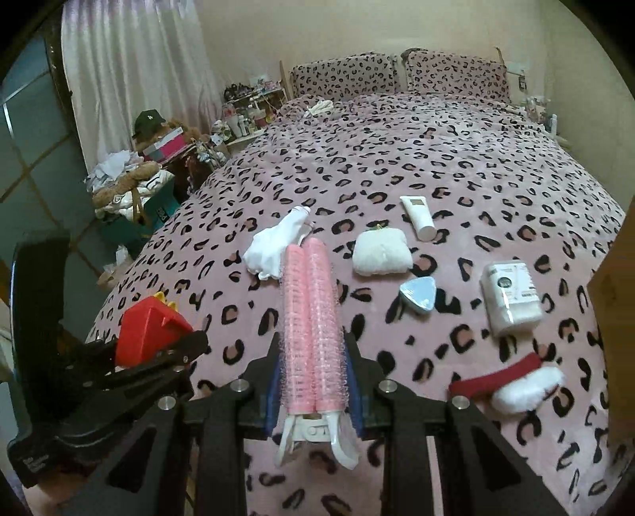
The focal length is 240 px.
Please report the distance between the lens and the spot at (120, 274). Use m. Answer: 0.907 m
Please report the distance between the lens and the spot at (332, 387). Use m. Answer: 0.082 m
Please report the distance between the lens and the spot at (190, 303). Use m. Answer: 0.361 m
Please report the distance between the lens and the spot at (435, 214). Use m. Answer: 0.342 m
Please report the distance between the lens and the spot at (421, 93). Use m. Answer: 1.034 m
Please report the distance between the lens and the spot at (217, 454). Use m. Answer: 0.046 m
